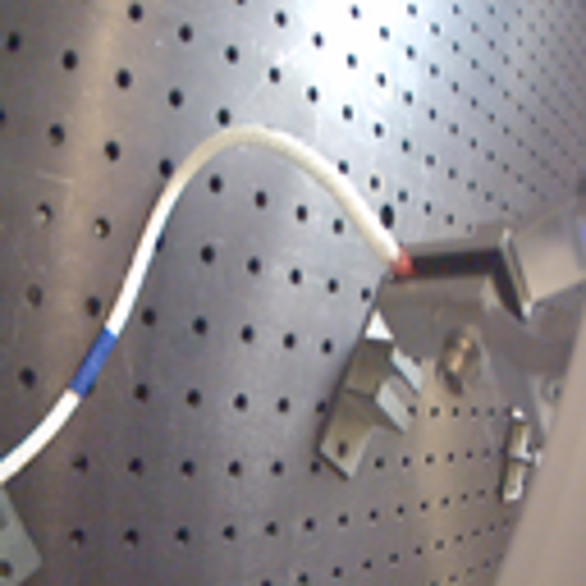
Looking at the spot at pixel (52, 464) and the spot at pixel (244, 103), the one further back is the spot at pixel (244, 103).
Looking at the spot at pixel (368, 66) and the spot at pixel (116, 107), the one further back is the spot at pixel (368, 66).
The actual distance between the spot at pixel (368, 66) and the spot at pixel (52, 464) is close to 227 mm.
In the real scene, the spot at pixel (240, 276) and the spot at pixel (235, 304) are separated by 10 mm, point to point.
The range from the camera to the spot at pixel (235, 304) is 220 mm.
